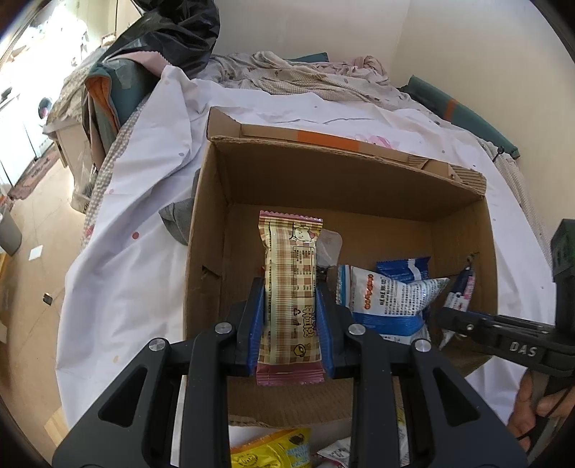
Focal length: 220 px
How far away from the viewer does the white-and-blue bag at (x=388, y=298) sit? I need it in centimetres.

17 cm

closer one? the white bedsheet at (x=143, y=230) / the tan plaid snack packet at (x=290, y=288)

the tan plaid snack packet

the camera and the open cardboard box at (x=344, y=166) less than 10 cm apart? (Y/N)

N

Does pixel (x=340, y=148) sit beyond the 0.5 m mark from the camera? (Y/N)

N

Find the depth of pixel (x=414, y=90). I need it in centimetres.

107 cm

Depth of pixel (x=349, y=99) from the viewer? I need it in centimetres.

70 cm

